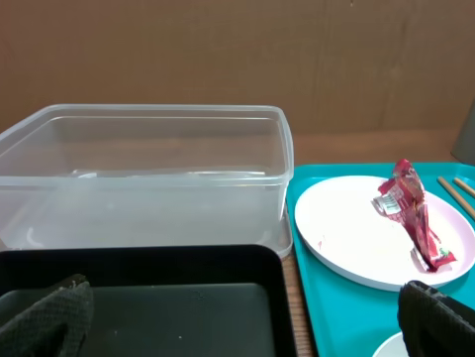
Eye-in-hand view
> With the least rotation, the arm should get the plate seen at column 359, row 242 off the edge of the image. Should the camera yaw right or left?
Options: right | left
left
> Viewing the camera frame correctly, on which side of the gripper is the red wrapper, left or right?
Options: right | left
right
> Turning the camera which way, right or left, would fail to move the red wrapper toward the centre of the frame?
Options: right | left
left
